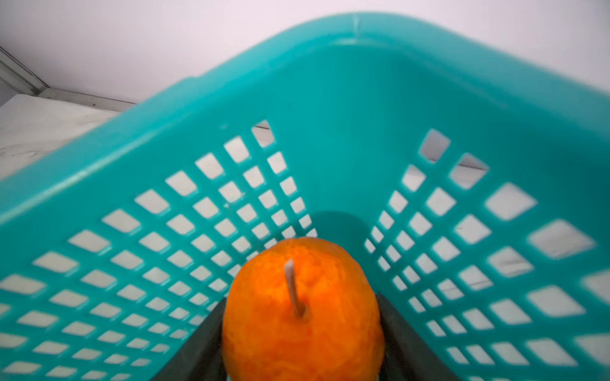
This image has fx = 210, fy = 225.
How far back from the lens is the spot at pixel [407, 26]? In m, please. Close to 0.060 meters.
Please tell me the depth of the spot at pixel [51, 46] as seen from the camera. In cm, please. About 25.9 centimeters from the camera.
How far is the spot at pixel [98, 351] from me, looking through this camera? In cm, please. Close to 9.6 centimeters.
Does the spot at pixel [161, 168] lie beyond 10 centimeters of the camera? no
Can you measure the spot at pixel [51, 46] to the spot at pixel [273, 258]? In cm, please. ~38.9 centimeters
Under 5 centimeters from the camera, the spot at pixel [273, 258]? no
